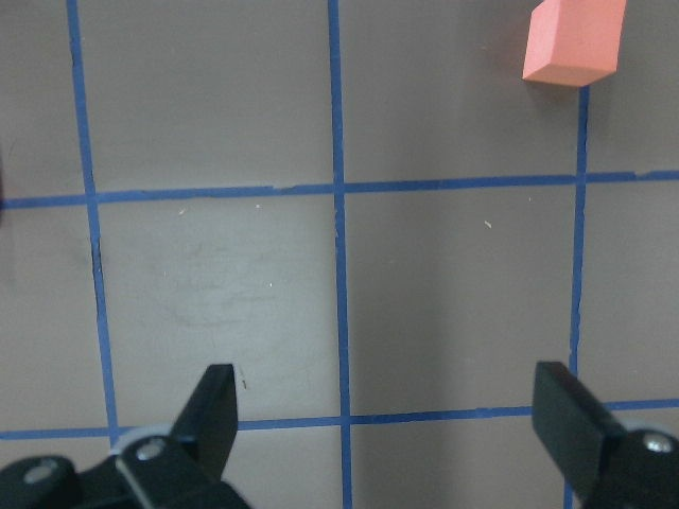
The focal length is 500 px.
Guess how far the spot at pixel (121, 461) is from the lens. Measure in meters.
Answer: 0.095 m
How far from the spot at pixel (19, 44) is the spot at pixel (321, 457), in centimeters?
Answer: 49.8 cm
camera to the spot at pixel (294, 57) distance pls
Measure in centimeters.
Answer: 46.6 cm
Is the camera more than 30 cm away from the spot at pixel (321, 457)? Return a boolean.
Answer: true
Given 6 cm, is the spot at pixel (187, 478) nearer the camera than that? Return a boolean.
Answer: false
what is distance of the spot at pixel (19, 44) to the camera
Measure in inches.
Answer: 18.0 in
